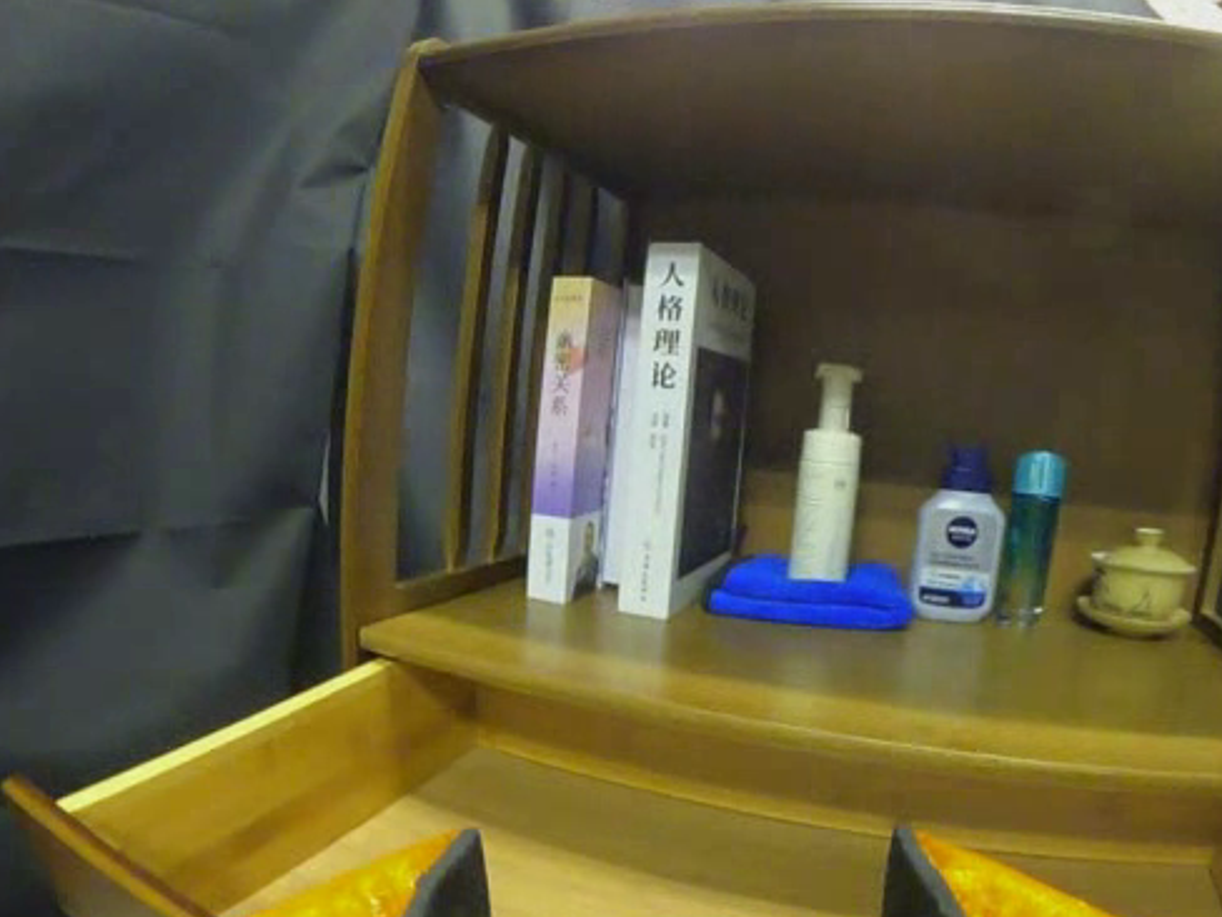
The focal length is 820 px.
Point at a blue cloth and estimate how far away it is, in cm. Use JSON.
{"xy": [862, 605], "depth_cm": 52.5}
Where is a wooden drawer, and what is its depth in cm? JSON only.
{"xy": [662, 823], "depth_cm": 45.1}
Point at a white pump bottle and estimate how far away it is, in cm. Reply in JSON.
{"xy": [830, 447], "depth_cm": 57.2}
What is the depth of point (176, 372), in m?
0.798
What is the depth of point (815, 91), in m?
0.412
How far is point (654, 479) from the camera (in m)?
0.510
